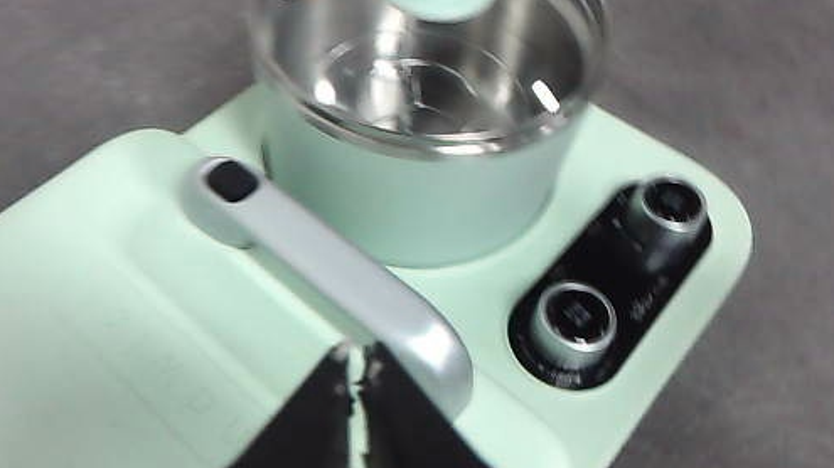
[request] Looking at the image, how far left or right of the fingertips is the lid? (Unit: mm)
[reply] right by 27 millimetres
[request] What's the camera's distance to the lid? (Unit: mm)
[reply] 315 millimetres
